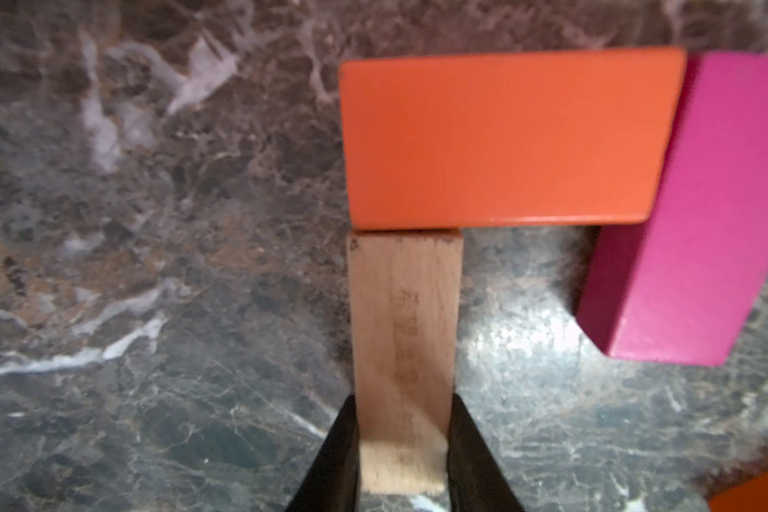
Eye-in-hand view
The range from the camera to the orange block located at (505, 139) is 56 mm.
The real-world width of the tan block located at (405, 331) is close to 24 mm.
